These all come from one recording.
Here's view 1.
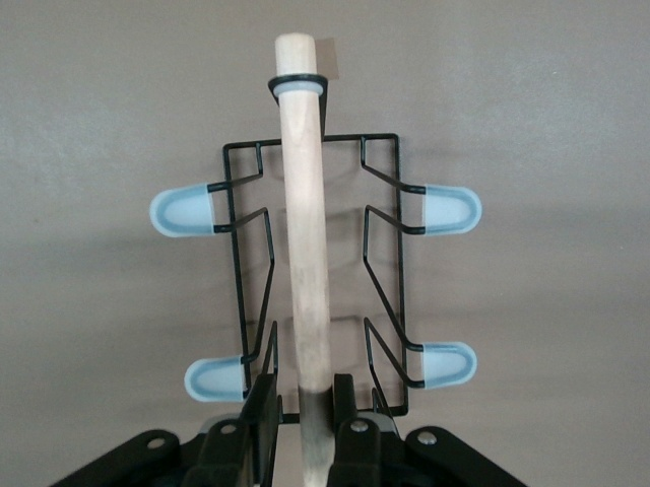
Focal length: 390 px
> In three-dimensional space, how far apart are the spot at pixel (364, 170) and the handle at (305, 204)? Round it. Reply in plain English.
They're about 17 centimeters apart.
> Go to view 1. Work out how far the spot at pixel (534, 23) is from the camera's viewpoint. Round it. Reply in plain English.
Close to 29 centimeters.
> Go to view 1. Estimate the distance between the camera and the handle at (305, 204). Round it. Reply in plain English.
The handle at (305, 204) sits about 14 centimeters away.
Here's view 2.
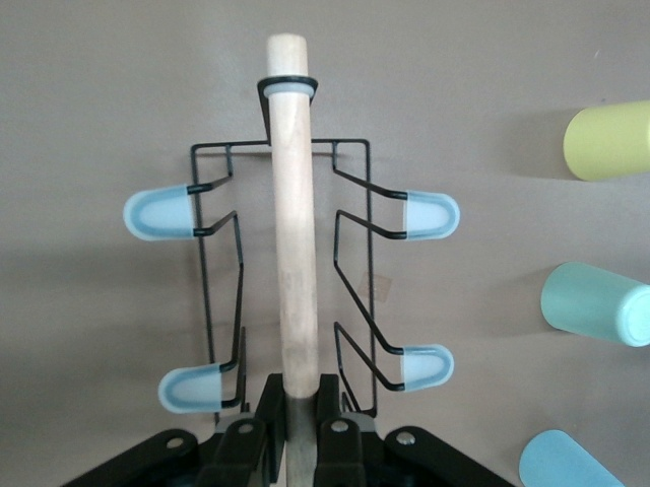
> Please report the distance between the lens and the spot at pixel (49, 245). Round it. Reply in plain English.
Its depth is about 30 centimeters.
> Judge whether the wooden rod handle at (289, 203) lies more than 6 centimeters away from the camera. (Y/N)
Y.
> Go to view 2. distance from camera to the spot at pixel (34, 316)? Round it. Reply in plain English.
Somewhere near 30 centimeters.
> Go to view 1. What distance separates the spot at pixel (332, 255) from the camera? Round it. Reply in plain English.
Close to 31 centimeters.
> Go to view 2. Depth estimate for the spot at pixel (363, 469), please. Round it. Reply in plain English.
Depth: 9 centimeters.
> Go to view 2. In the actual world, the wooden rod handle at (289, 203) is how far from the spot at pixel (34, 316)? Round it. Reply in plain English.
They're about 28 centimeters apart.
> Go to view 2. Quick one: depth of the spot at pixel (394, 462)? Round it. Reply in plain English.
It's roughly 11 centimeters from the lens.
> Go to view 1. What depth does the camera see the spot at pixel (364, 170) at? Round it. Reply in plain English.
Close to 30 centimeters.
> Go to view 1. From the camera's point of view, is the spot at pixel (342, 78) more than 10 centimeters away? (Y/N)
Y.
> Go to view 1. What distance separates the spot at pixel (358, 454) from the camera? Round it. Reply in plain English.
Its depth is about 10 centimeters.
